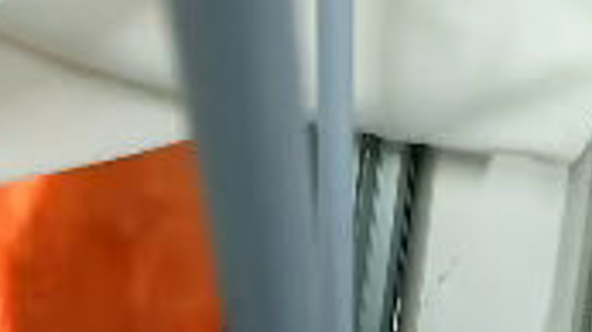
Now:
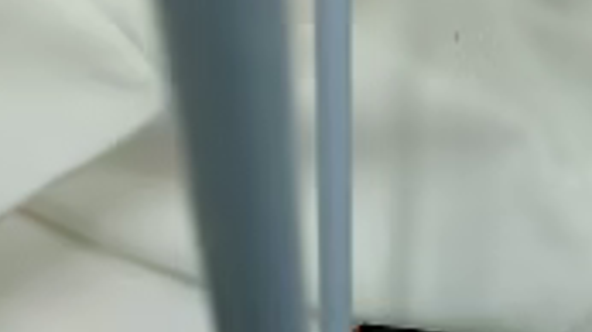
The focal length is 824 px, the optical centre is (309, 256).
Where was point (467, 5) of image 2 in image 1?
out of view
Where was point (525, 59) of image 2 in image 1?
out of view
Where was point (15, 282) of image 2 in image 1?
out of view
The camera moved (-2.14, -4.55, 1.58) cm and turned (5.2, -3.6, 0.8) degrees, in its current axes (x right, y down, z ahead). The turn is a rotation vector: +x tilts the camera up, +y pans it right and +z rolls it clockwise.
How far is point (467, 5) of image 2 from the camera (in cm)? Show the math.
Match in image 1: out of view, so can't triangulate
Estimated depth ≈ 27.1 cm
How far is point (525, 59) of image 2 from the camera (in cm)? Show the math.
Match in image 1: out of view, so can't triangulate
Estimated depth ≈ 27.5 cm
